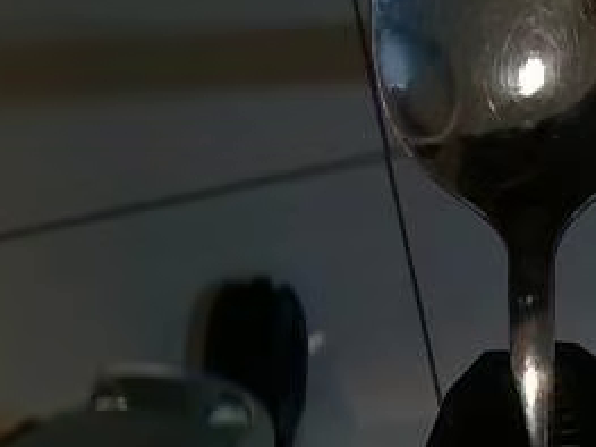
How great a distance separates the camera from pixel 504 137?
110 mm

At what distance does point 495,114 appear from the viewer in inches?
4.33

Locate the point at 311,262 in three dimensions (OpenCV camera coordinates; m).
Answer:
(0.012, 0.028, 0.670)

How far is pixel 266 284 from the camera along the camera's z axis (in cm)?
67.5

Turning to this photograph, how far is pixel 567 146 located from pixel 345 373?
56.2 centimetres

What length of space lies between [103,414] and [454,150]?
0.208 metres

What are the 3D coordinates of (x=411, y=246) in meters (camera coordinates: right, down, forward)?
(0.083, 0.017, 0.659)

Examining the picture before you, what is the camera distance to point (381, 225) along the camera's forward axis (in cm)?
66.3

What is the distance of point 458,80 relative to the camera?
4.40 inches

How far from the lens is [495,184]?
4.37 inches

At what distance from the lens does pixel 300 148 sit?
0.678 metres

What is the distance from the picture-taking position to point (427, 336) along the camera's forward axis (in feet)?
2.135

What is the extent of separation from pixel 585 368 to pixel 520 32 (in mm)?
41

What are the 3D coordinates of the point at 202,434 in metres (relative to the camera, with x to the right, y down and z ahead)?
(-0.030, 0.068, 0.303)

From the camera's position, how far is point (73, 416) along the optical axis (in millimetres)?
287
